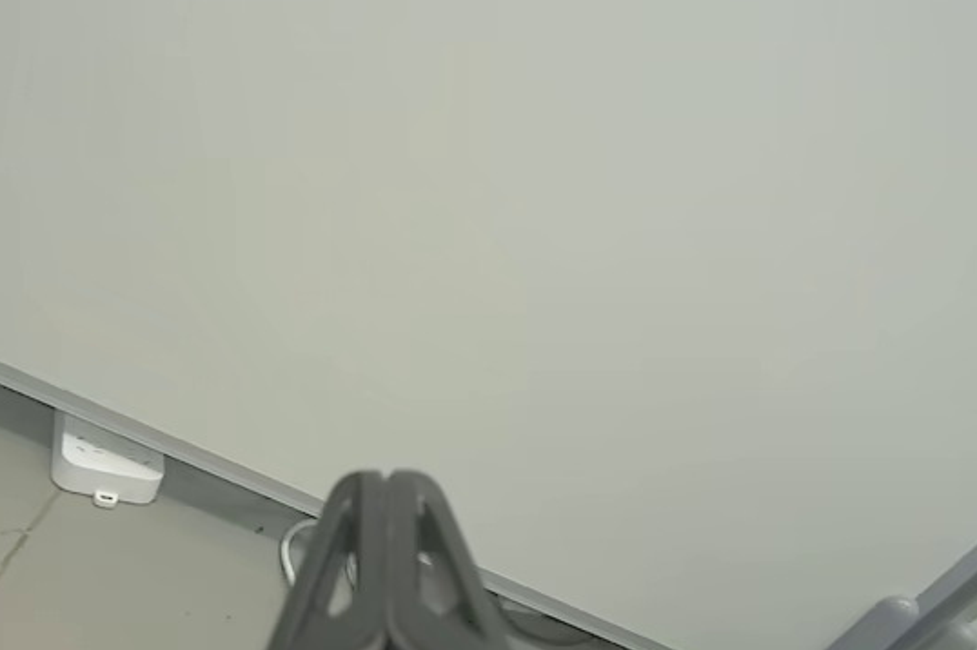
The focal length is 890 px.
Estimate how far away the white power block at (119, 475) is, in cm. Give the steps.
Actual size ≈ 9.3 cm
Edge pixels: (56, 448), (157, 491)
Size in the image = √((157 - 56)² + (491 - 448)²) = 110 px
Distance from the camera = focal length × actual size / size in the image = 890 × 9.3 / 110 = 75.2 cm
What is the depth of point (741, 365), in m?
0.706
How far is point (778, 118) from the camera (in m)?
0.602
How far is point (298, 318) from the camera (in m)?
0.703
